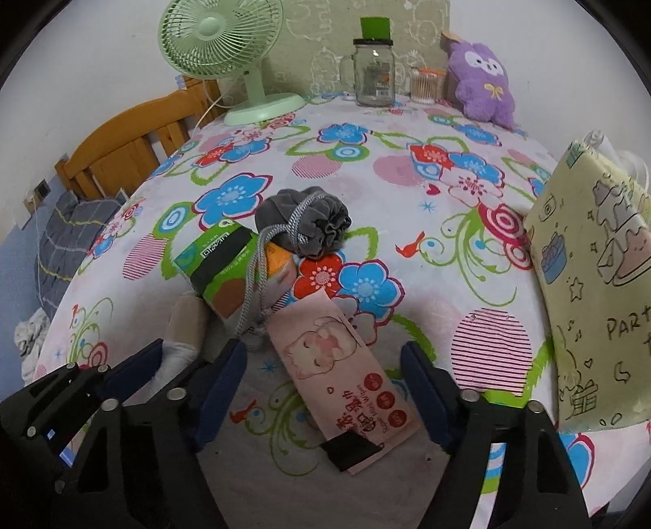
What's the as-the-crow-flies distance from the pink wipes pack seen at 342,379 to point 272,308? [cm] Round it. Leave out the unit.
6

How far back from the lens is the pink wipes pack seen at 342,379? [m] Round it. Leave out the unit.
0.11

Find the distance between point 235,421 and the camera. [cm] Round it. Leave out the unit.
11

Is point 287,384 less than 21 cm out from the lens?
Yes.

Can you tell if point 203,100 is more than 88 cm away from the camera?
No.

